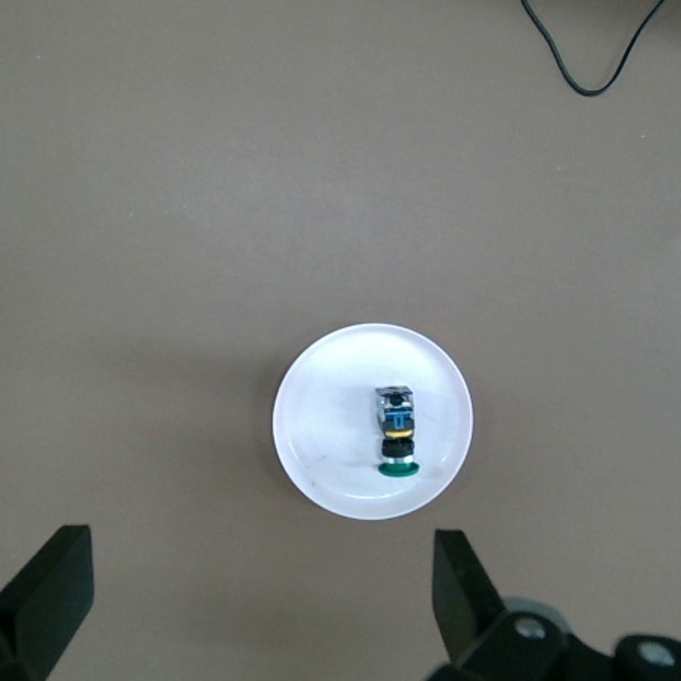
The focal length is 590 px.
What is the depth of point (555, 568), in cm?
57.2
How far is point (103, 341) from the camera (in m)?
0.545
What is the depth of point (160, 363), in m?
0.548
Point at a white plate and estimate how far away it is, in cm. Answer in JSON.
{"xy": [327, 434], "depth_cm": 55.1}
